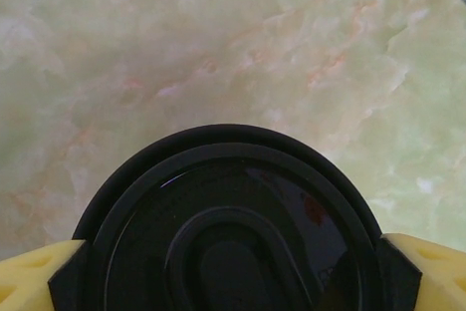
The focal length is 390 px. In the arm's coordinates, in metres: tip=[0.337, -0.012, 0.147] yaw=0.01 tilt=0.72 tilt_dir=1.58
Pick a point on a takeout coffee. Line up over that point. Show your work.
Takeout coffee: pixel (224, 204)
Where the gripper would land: (234, 257)
Offset right in the picture ≈ -0.002 m
Offset up in the picture ≈ 0.012 m
Picture right, in the arm's axes = (cos(yaw), sin(yaw)) = (cos(0.01), sin(0.01)) = (1.000, 0.010)
Picture up, in the arm's axes = (-sin(yaw), cos(yaw)) = (-0.010, 1.000)
Move = offset right × picture right + offset up × picture up = -0.002 × (1.000, 0.010) + 0.012 × (-0.010, 1.000) = (-0.002, 0.012) m
Goal = tip + move = (0.337, -0.012) + (-0.002, 0.012) = (0.335, 0.000) m
Length of the move = √((-0.002)² + 0.012²) = 0.012 m
Already lined up (within 0.02 m)? 0.012 < 0.02, so yes
